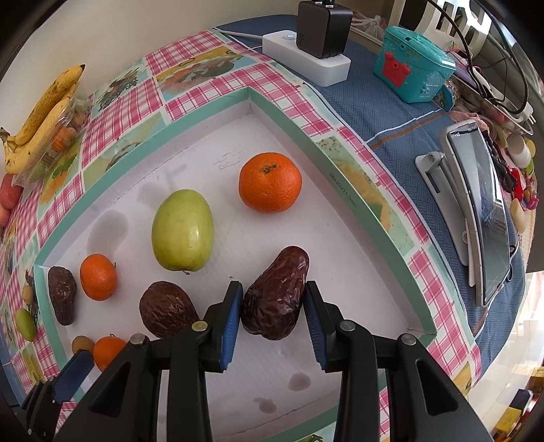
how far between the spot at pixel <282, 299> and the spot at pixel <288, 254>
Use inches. ~1.1in
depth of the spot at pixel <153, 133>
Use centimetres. ~16.4cm
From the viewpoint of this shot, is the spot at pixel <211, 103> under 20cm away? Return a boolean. true
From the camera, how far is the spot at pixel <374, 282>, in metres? ~0.128m
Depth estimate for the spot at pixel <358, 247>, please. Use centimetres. ~13.4cm
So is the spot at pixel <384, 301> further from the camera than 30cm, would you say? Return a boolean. false
